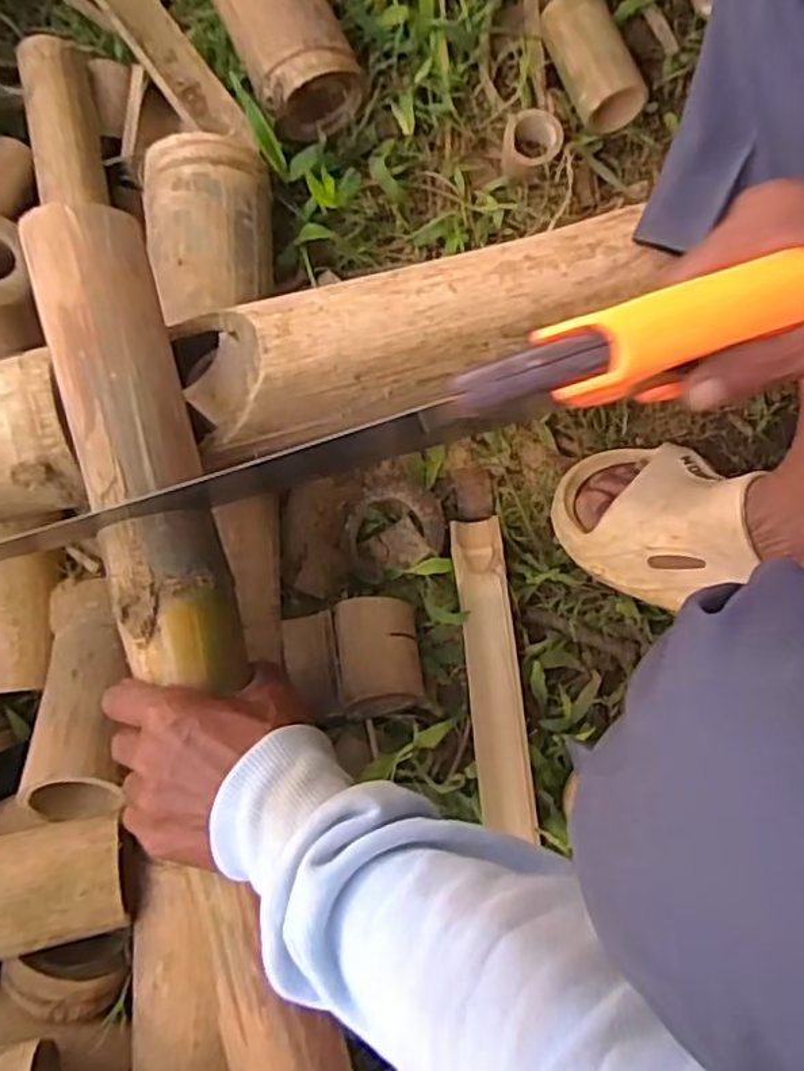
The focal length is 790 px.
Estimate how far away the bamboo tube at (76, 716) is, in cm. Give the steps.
Edges: (79, 581), (67, 819)
True span ≈ 15.4 cm
Span in pixels = √((79 - 67)² + (819 - 581)²) = 238 px
Distance = focal length × true span / span in pixels = 790 × 15.4 / 238 = 51.1 cm
